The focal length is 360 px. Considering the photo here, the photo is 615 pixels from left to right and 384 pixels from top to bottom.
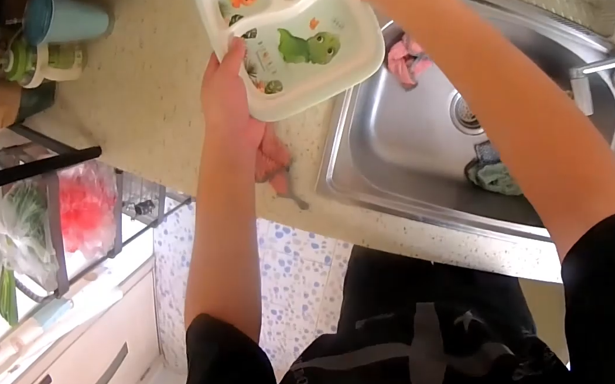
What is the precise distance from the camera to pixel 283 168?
2.060 ft

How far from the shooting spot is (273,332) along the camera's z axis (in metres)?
1.712

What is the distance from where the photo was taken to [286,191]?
0.648 m

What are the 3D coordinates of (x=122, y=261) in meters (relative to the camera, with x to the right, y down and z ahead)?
(-0.790, 0.314, 1.381)

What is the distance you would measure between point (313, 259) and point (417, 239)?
0.989 m

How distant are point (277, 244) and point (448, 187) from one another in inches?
38.91

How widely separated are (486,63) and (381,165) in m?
0.474

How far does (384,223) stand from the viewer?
2.070 ft

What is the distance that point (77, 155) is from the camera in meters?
0.697

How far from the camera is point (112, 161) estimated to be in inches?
28.64

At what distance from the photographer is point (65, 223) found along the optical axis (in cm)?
82.9

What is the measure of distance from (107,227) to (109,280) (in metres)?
0.487

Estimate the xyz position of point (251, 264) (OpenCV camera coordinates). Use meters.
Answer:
(-0.066, 0.085, 0.417)

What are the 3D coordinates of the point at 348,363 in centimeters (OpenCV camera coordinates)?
(3.4, 17.0, 32.7)

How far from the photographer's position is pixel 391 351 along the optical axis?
1.067 feet

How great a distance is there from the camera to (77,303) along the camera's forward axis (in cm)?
106.5
